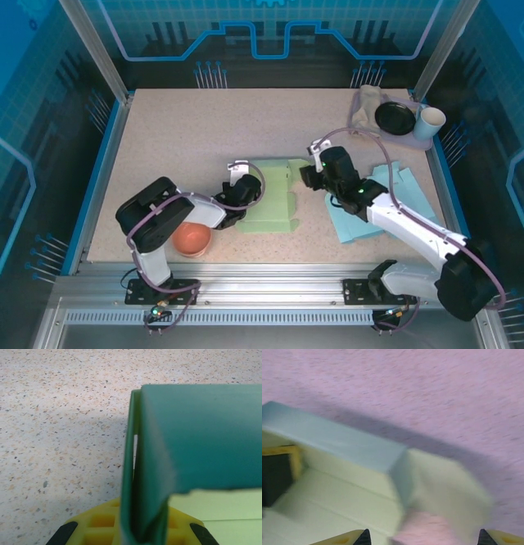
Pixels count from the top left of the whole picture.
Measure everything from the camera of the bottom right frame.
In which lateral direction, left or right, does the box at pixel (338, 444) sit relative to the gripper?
Left.

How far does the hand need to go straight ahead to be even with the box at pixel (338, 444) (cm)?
Roughly 9.6 cm.

